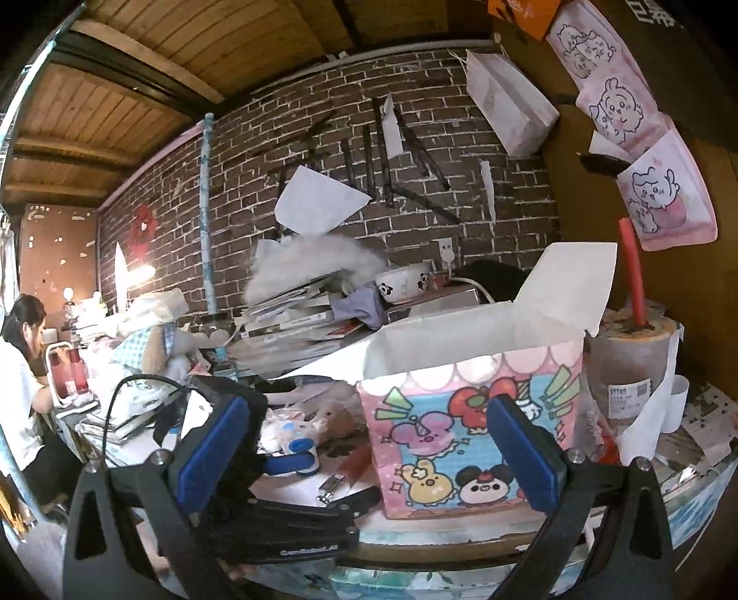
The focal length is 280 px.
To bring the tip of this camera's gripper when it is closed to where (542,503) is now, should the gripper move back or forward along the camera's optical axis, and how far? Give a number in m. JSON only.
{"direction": "back", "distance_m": 0.073}

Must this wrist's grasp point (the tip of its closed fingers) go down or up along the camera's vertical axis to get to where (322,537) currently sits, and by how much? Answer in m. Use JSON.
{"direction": "down", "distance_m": 0.099}

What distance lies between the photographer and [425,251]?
30.96 inches

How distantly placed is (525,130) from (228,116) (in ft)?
3.68

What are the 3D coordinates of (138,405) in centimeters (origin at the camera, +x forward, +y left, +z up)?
(35.0, 39.9, -16.0)

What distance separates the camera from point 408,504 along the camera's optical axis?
17.9 centimetres

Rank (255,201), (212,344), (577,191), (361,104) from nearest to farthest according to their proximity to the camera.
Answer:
(577,191)
(212,344)
(361,104)
(255,201)

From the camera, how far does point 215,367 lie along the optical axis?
493mm

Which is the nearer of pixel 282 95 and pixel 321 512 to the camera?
pixel 321 512

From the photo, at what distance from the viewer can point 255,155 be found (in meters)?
0.87

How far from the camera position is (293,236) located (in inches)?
34.22

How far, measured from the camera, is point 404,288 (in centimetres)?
50.7

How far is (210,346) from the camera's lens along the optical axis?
0.68 meters

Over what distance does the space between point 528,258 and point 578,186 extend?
0.28m

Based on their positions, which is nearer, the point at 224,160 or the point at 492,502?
the point at 492,502

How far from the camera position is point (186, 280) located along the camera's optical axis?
39.78 inches

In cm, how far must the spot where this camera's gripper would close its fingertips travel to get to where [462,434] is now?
8.2

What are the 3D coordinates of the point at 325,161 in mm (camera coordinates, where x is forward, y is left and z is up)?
(818, 138, 489)

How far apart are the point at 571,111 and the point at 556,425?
24.86 inches

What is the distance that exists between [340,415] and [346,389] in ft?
0.36

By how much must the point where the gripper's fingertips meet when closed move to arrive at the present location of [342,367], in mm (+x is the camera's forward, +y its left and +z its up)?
(67, 19, -2)

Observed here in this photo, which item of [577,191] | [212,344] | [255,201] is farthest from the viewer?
[255,201]

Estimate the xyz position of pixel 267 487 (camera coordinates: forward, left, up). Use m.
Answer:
(0.251, 0.110, -0.190)

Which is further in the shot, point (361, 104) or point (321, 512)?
point (361, 104)

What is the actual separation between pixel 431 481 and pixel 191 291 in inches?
45.79

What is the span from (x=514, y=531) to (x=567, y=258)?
0.23 metres

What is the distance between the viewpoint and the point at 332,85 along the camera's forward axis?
0.77m
